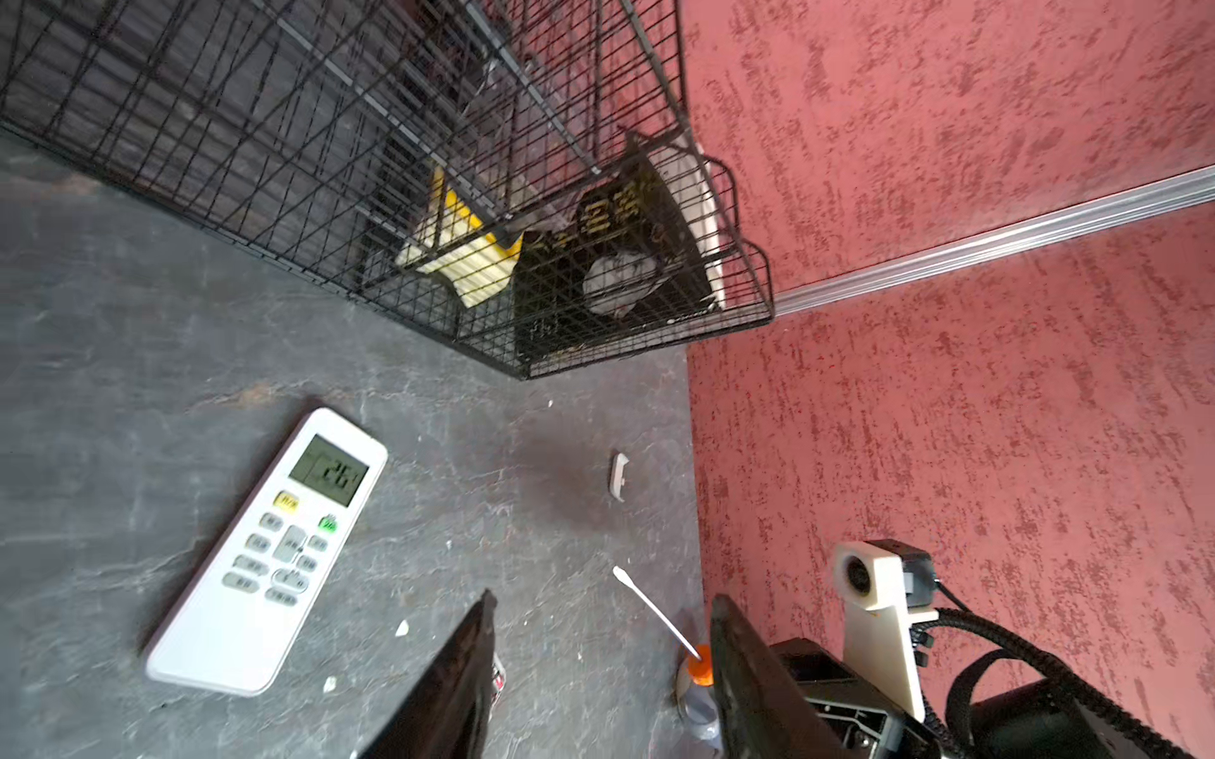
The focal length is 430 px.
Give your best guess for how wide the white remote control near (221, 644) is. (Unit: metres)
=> about 0.055 m
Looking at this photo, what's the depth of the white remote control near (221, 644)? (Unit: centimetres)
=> about 19.7 cm
